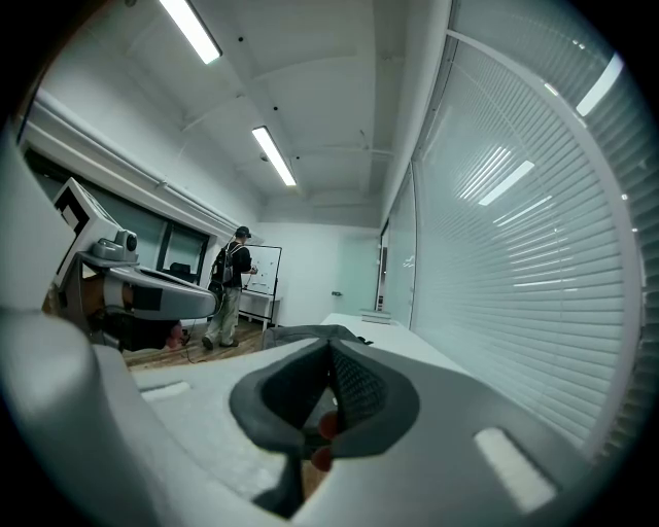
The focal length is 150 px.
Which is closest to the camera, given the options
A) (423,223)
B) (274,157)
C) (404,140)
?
(423,223)

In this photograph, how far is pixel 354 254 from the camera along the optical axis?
3.31 m

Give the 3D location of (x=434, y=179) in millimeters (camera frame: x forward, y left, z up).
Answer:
(840, -677, 546)

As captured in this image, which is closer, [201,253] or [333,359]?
[333,359]

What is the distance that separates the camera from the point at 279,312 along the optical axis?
130.99 inches

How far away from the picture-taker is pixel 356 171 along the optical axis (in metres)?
3.00

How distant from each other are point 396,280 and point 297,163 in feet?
9.69

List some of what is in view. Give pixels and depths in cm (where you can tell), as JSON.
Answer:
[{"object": "person", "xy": [232, 288]}, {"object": "bag", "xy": [299, 335], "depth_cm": 48.4}]

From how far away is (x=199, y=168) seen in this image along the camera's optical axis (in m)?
2.00

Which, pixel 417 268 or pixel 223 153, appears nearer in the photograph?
pixel 417 268

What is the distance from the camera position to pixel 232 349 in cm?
189.9

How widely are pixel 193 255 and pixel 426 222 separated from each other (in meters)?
3.84

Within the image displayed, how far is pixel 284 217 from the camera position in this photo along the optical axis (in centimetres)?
377.8

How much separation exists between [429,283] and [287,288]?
119.24 inches

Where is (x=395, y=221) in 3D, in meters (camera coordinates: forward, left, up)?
(1.949, -0.866, 0.544)

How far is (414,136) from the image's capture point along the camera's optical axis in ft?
3.61

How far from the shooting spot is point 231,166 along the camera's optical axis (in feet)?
8.83

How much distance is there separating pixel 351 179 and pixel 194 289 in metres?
3.72
